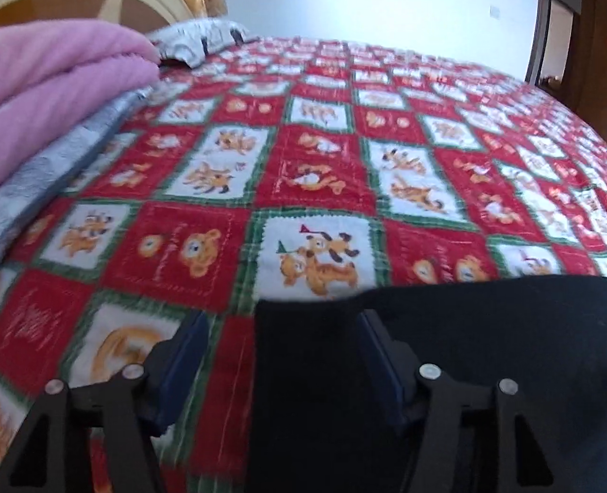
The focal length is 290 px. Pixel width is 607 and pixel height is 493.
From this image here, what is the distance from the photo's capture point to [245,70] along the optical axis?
0.54 meters

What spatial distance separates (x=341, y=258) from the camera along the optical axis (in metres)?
0.19

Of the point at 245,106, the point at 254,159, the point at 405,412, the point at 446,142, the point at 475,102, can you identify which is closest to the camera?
the point at 405,412

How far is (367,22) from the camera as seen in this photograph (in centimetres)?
155.4

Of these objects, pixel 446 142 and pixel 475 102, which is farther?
pixel 475 102

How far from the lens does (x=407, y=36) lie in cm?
159.1

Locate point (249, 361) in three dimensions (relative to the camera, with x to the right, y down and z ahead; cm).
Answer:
(-2.7, 6.0, 14.0)

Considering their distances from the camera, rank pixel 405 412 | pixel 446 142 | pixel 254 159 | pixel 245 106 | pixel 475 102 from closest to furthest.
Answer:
pixel 405 412 < pixel 254 159 < pixel 446 142 < pixel 245 106 < pixel 475 102

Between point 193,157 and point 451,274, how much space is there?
0.27 m

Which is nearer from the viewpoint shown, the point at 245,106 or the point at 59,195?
the point at 59,195

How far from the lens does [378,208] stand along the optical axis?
22.5 cm

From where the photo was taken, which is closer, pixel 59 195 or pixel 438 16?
pixel 59 195

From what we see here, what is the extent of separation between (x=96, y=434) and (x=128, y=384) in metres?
0.09

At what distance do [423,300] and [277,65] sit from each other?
0.62 m

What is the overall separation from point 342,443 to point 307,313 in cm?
7.4

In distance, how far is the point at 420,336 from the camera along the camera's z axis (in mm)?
149

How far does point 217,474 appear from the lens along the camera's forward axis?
99mm

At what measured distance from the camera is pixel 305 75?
1.685 feet

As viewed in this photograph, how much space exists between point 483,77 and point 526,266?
1064mm

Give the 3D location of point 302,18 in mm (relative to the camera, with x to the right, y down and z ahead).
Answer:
(34, -1596, 1559)

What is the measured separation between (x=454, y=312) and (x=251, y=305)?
0.12 metres

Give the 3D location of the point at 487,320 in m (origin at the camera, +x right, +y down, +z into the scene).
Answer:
(0.119, 0.047, 0.154)

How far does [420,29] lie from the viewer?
1538 mm
